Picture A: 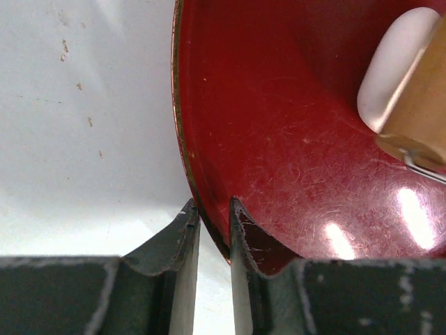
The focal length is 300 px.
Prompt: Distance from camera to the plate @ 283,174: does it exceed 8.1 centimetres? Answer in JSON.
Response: {"value": true}

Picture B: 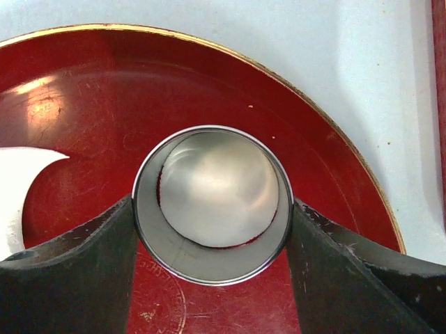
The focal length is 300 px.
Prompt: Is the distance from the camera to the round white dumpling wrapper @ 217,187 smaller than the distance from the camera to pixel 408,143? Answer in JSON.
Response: {"value": true}

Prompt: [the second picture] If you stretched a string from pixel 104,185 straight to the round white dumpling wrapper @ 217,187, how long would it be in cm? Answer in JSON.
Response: {"value_cm": 6.7}

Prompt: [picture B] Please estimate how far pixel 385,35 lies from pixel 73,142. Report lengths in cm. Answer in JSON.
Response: {"value_cm": 18.2}

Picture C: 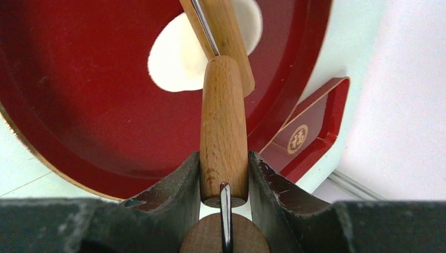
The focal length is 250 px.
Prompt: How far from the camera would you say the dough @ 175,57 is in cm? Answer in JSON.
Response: {"value_cm": 19.4}

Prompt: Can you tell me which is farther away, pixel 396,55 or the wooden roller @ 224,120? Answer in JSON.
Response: {"value": "pixel 396,55"}

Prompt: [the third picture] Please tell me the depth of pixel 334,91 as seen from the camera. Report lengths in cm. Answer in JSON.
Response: {"value_cm": 43.5}

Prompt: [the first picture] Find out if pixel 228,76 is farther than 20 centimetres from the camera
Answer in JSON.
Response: {"value": false}

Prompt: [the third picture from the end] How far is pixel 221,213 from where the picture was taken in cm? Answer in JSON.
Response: {"value_cm": 15.4}

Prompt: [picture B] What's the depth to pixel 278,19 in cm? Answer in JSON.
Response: {"value_cm": 16.4}

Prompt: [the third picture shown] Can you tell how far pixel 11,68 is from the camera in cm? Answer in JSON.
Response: {"value_cm": 13.2}

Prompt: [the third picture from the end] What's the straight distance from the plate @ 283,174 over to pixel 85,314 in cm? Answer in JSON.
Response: {"value_cm": 13.8}

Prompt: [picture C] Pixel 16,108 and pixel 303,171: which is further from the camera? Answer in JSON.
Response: {"value": "pixel 303,171"}

